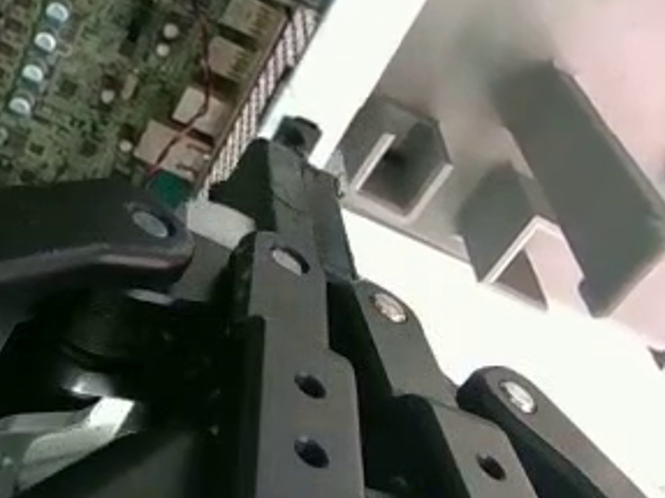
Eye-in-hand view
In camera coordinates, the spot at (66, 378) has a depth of 10.5 centimeters.
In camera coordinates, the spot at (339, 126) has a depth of 19.9 centimeters.
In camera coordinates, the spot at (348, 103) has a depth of 19.6 centimeters.
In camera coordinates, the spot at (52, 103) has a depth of 35.0 centimeters.
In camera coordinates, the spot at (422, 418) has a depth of 10.1 centimeters.
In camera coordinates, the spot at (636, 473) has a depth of 50.2 centimeters.
